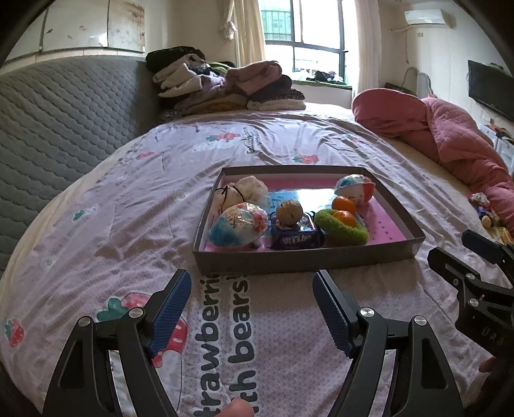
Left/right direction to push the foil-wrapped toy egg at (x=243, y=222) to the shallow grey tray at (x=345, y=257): right.
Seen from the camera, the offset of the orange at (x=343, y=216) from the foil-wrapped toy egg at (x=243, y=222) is 12 centimetres to the right, 1 centimetre up and 1 centimetre forward.
